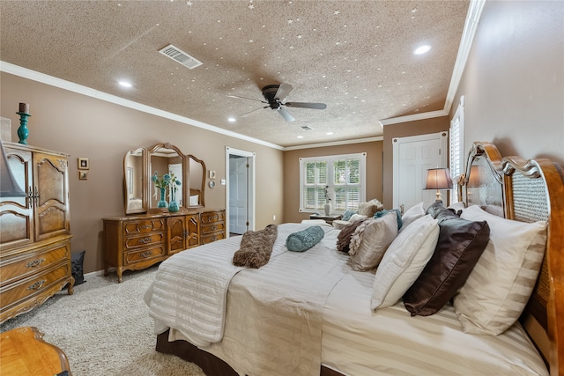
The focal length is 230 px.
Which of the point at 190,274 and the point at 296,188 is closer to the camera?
the point at 190,274

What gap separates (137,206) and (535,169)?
166 inches

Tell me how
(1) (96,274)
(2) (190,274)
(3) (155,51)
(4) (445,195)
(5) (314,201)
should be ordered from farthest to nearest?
(5) (314,201)
(4) (445,195)
(1) (96,274)
(3) (155,51)
(2) (190,274)

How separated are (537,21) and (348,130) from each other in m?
4.33

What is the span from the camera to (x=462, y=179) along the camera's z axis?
2.30 metres

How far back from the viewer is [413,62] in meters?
2.42

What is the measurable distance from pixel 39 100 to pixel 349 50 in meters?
3.51

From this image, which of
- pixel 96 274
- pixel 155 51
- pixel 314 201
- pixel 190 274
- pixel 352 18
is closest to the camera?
pixel 190 274

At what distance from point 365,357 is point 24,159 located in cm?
309

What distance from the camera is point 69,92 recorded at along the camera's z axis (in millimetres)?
2945

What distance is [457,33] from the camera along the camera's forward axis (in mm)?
1992

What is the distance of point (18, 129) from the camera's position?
238 cm

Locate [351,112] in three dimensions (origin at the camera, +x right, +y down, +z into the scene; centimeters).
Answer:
(118, -129, 397)

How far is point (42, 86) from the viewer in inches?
108

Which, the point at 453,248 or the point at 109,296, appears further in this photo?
the point at 109,296

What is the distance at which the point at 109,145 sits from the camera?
3.35 m

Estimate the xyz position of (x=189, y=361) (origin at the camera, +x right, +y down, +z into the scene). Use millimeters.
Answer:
(-649, 1212, 1631)

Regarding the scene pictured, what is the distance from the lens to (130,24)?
187 cm

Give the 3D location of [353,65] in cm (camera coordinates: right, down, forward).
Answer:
(76, -130, 248)

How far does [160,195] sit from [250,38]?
293 cm

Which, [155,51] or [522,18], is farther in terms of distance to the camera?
[155,51]

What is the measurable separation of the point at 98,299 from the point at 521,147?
3735mm

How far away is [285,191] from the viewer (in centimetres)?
716
